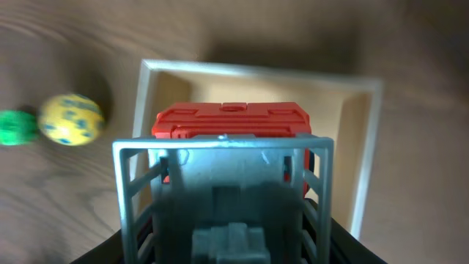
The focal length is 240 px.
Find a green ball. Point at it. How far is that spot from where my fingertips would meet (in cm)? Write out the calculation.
Where the fingertips would meet: at (231, 218), depth ≈ 9.5 cm
Green ball: at (18, 127), depth ≈ 33.7 cm
Forward = object depth - fingertip depth = 33.7 - 9.5 = 24.2 cm
Right of the fingertips ≈ -30.6 cm
Down from the fingertips ≈ -4.0 cm
Straight-line distance = sqrt(forward^2 + right^2 + down^2) = sqrt(24.2^2 + (-30.6)^2 + (-4.0)^2) = 39.2 cm
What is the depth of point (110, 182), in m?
0.33
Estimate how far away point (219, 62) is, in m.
0.29
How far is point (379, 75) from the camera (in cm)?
25.7
